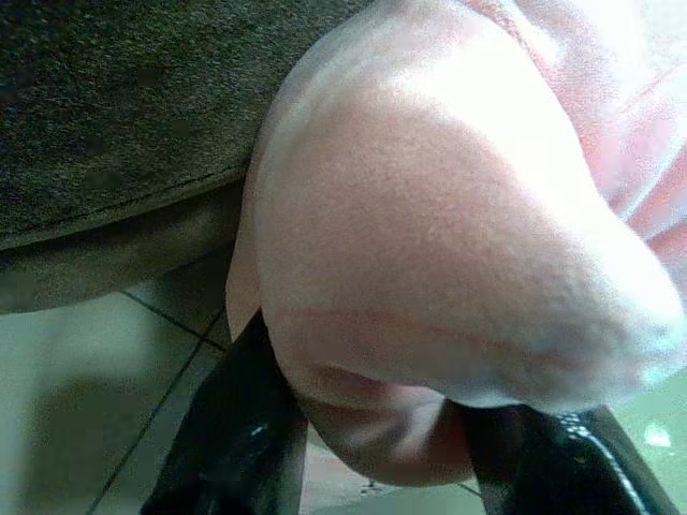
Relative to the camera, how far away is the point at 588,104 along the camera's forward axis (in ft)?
0.26

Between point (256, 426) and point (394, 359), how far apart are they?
2.2 cm

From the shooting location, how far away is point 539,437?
0.204ft

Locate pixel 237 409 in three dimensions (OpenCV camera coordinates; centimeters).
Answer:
(-1.5, 2.1, 6.2)

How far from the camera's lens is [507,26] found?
0.08m

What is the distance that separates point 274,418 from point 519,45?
0.241ft

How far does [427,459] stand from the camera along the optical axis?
0.08 meters

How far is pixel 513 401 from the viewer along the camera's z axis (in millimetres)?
60

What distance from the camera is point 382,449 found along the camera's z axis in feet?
0.25

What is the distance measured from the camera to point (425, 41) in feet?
0.22

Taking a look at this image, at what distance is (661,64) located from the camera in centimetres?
8.1

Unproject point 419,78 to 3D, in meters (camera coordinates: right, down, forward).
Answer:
(0.010, -0.025, 0.061)

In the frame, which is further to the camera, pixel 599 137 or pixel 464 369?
pixel 599 137

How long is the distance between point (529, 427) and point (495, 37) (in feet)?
0.20

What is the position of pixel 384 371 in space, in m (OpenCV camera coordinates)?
(0.005, 0.015, 0.061)

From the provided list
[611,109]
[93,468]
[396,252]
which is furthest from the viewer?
[93,468]

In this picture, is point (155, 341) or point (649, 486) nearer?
point (649, 486)

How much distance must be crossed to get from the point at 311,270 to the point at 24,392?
0.35 meters

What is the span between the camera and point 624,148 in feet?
0.26

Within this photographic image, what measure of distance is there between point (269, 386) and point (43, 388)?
335 mm

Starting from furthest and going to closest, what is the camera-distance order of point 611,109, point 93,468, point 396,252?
1. point 93,468
2. point 611,109
3. point 396,252

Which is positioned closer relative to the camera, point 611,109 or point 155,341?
point 611,109

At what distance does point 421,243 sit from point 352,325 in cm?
1.4
